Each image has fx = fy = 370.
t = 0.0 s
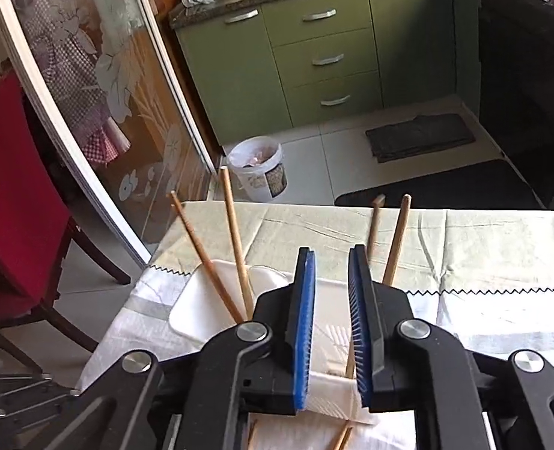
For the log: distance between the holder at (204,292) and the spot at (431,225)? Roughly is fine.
12 in.

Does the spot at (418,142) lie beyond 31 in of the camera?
Yes.

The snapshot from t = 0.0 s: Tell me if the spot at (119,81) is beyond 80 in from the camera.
No.

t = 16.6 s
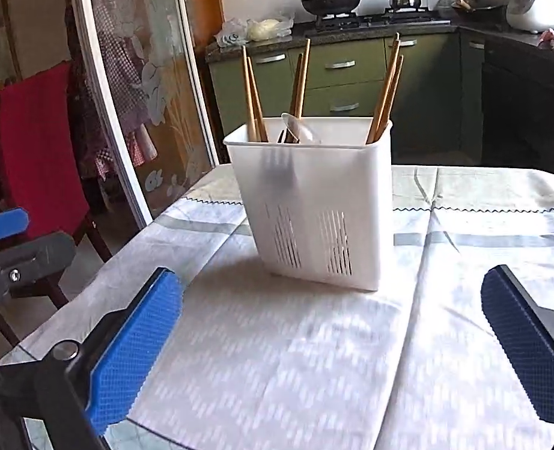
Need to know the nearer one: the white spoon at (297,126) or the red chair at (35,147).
The white spoon.

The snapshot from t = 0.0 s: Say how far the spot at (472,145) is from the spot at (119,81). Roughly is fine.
59 in.

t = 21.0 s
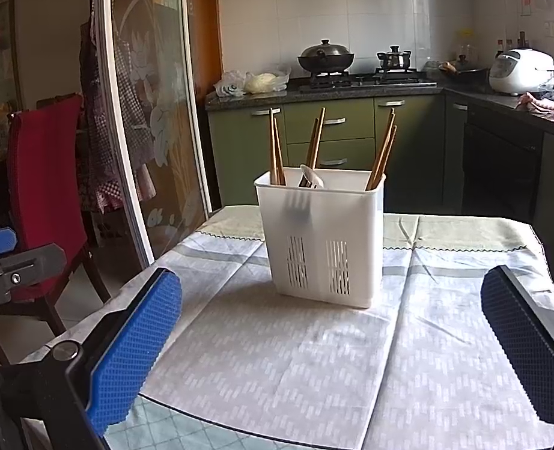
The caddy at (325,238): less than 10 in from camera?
No.

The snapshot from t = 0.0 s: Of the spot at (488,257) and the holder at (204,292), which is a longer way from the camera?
The spot at (488,257).

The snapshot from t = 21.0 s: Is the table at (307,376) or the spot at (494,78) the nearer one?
The table at (307,376).

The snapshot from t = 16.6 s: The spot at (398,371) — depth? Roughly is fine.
11 in.

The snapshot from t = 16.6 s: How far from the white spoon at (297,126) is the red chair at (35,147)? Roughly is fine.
39 in.

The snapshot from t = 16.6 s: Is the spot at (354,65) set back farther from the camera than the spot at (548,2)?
Yes.

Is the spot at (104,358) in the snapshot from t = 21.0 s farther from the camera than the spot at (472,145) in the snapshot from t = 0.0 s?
No.

